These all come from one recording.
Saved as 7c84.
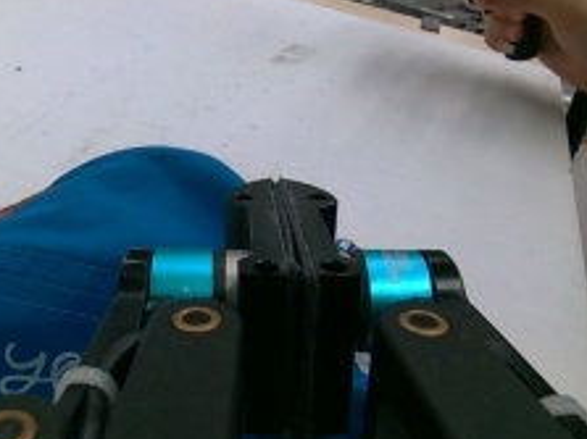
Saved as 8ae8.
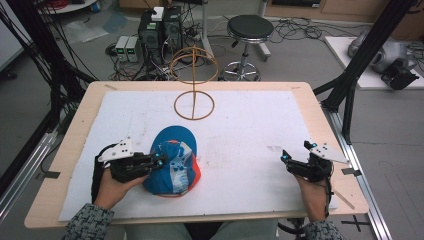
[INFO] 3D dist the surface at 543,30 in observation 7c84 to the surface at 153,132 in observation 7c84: 31 cm
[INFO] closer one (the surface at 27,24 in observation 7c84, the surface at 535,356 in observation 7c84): the surface at 535,356 in observation 7c84
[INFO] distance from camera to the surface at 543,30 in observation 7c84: 46 cm
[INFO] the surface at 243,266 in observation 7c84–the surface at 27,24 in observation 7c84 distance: 42 cm
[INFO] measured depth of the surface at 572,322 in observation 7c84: 28 cm
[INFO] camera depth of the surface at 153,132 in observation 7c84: 33 cm
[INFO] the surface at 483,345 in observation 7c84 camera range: 7 cm
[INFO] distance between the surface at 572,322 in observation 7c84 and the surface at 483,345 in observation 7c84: 23 cm
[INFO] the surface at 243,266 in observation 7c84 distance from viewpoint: 9 cm
